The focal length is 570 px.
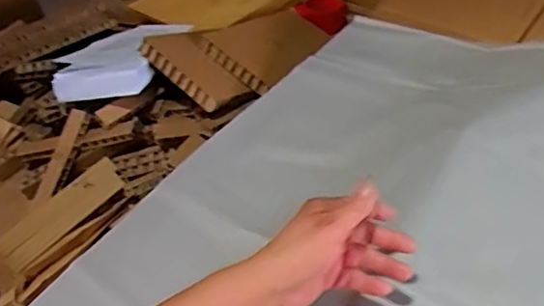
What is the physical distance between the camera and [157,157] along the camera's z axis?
926 mm

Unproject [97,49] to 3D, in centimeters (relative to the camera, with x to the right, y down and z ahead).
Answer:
(-30.7, -18.2, 104.8)

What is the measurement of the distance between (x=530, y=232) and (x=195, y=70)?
564 mm

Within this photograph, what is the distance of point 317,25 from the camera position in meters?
1.218

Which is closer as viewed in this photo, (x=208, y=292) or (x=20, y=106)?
(x=208, y=292)

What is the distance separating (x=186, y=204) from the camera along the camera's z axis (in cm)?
74.3

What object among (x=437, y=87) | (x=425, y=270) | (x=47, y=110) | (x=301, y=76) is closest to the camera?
(x=425, y=270)

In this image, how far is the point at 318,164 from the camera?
791 mm

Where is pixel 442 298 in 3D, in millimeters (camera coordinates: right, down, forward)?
(165, 142, 531)

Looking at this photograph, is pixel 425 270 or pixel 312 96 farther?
pixel 312 96

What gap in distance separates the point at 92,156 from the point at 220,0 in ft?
1.702

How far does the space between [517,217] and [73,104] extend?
0.694 m

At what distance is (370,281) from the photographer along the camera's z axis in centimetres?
48.7

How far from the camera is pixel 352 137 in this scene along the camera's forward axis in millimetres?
782

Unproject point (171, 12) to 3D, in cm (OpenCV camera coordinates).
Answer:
(-20.6, -29.3, 122.3)

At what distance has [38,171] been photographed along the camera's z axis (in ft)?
3.045

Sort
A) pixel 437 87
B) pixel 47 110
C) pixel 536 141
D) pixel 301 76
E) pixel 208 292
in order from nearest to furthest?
pixel 208 292
pixel 536 141
pixel 437 87
pixel 301 76
pixel 47 110

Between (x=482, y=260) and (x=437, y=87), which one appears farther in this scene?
(x=437, y=87)

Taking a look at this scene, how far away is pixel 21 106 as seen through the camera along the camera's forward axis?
1.043 metres

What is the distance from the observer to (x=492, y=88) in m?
0.742

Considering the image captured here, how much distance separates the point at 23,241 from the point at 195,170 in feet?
0.980

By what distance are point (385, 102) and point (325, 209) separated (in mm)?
367

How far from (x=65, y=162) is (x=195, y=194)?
0.275 metres
